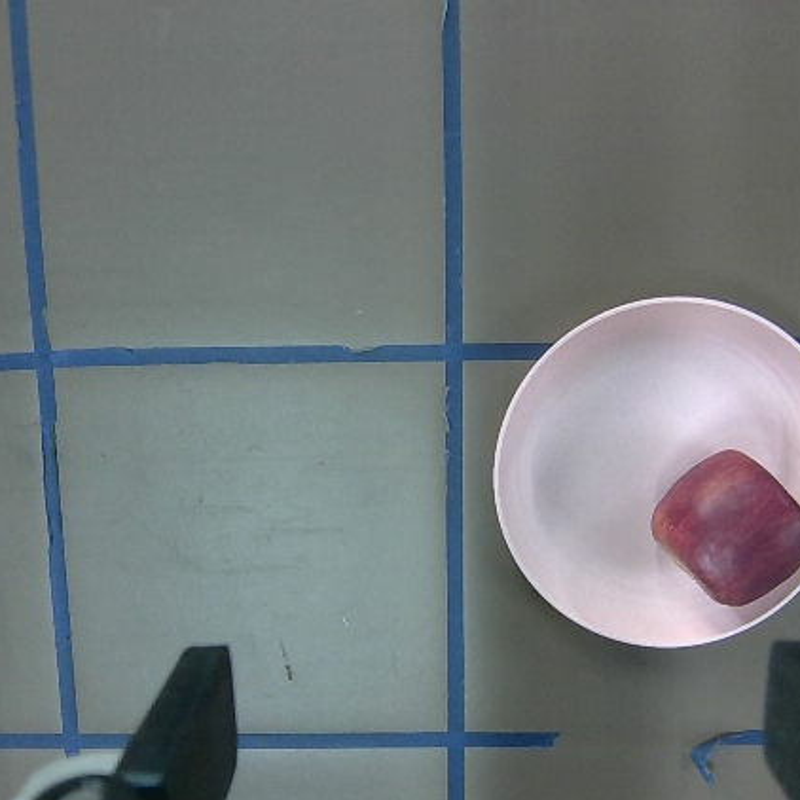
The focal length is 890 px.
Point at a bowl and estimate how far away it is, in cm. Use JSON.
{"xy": [660, 383], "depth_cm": 50.7}
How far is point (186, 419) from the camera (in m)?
0.520
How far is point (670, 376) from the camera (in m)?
0.506
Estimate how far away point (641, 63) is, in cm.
48.7
